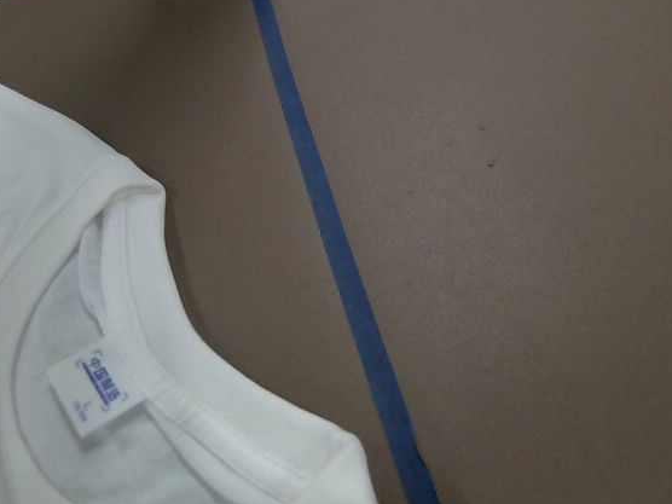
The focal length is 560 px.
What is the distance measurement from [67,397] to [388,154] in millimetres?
163

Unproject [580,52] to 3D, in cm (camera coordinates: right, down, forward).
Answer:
(11.8, -9.6, 27.2)

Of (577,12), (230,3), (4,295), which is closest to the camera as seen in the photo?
(4,295)

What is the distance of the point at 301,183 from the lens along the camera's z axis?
9.68 inches

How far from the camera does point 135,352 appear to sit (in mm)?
209

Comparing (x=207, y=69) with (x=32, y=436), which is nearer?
(x=32, y=436)

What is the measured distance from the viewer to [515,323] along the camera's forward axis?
0.670 ft

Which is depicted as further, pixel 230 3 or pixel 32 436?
pixel 230 3

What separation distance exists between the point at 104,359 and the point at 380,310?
0.347 ft

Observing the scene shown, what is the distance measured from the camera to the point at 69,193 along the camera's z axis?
25.1 cm

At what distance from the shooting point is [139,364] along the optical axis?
0.677 feet

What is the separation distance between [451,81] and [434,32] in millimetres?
37

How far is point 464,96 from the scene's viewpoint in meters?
0.26

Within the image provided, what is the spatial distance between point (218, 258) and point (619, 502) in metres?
0.17

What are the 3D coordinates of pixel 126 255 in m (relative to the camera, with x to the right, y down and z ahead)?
(-0.088, 0.002, 0.233)

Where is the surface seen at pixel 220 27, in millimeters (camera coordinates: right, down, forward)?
(-63, -123, 304)

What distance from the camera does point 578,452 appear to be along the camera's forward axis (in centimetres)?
18.0

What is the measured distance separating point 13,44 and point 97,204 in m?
0.14

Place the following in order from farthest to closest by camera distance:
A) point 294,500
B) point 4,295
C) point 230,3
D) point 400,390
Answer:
point 230,3 → point 4,295 → point 400,390 → point 294,500

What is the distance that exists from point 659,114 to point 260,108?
180 mm

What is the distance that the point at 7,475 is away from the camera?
0.621 ft

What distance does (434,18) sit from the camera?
0.29 m

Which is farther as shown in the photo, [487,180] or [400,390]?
[487,180]
